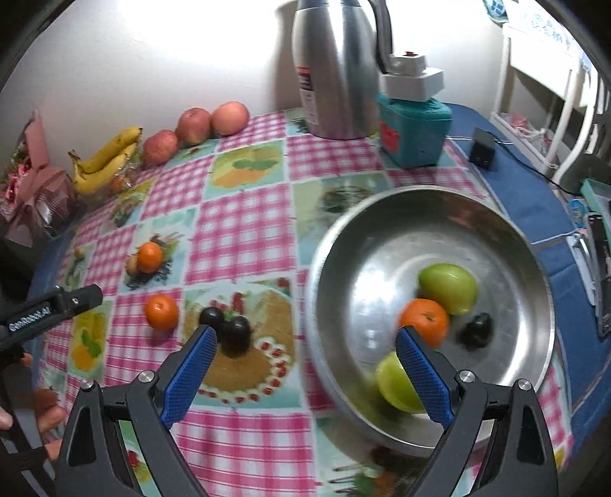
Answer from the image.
Prompt: Quick one: depth of pixel (146, 360)?
Response: ~18.7 cm

Prompt: How far does pixel (232, 345) lie from the point of view of this shot?
Response: ~17.6 cm

Prompt: For this photo, is pixel (401, 259) or pixel (460, 341) closer to the camera?
Response: pixel (460, 341)

Prompt: So how far away from us is pixel (458, 300) in this picture?
Response: ~14.5 cm

Prompt: How far away from the viewer does pixel (424, 333) sit?
Response: ~13.9 cm

